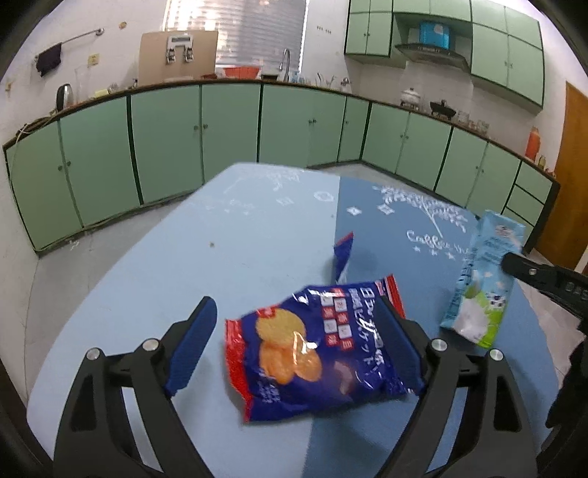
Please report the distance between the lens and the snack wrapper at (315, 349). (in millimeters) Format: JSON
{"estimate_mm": 121}

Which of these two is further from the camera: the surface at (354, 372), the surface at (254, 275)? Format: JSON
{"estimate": "surface at (254, 275)"}

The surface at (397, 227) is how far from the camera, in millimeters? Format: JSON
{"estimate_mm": 305}

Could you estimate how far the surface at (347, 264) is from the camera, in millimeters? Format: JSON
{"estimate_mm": 231}

